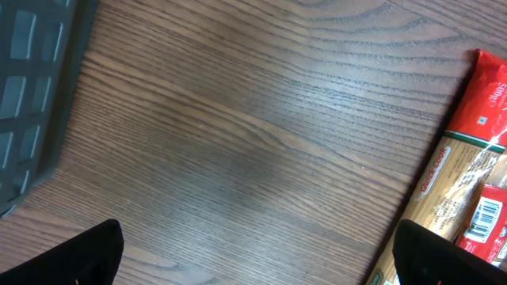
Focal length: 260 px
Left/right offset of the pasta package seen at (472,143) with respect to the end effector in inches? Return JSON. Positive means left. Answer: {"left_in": -6.5}
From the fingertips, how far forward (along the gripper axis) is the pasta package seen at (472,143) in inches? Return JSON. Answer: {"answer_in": 4.0}
